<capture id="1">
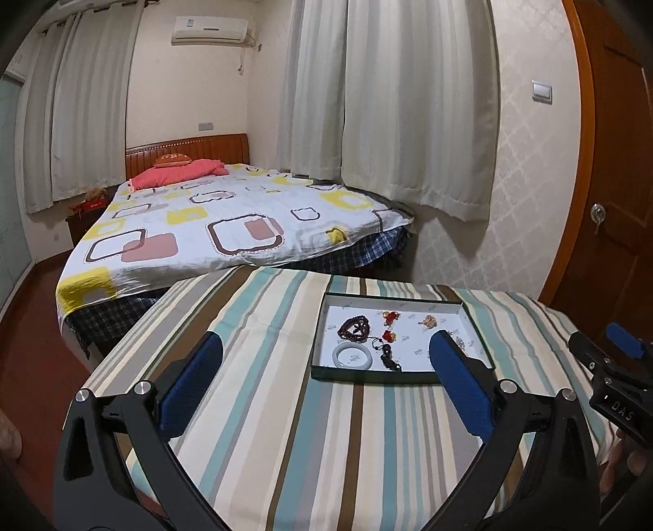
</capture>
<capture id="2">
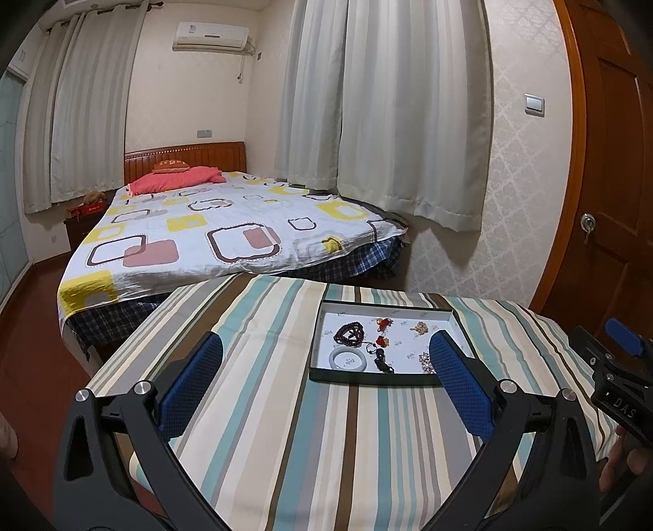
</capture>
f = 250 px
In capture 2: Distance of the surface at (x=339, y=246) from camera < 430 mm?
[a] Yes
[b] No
[b] No

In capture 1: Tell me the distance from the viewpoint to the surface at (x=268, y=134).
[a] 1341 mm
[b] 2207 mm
[b] 2207 mm

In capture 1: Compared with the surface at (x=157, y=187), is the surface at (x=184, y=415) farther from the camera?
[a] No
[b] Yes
[a] No

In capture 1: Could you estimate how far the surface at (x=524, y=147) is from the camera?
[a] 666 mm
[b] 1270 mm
[a] 666 mm

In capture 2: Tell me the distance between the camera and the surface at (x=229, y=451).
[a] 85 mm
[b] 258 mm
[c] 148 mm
[b] 258 mm

